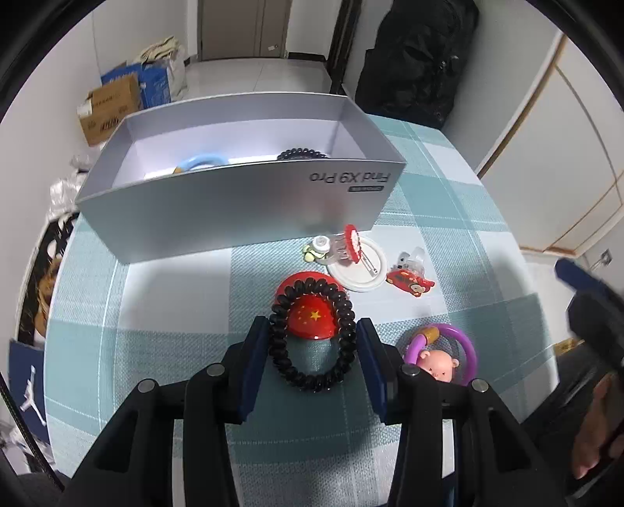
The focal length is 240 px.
Operator: Relative to the camera, is the box @ 242,207 nearer than the spot at 492,252?
a. Yes
b. No
Robot: a.
Operator: Between the spot at 408,383 and the spot at 309,401, which is at greater depth?
a. the spot at 408,383
b. the spot at 309,401
Robot: b.
Operator: Report the depth value at the spot at 125,130.
a. 11.7 centimeters
b. 8.4 centimeters
c. 16.4 centimeters
d. 6.0 centimeters
Robot: a.
Operator: What's farther from the viewpoint: the spot at 399,397 or the spot at 167,249?
a. the spot at 167,249
b. the spot at 399,397
Robot: a.
Operator: Depth estimate for the spot at 284,397, please.
a. 20.1 centimeters
b. 3.2 centimeters
c. 10.9 centimeters
d. 5.9 centimeters
Robot: c.
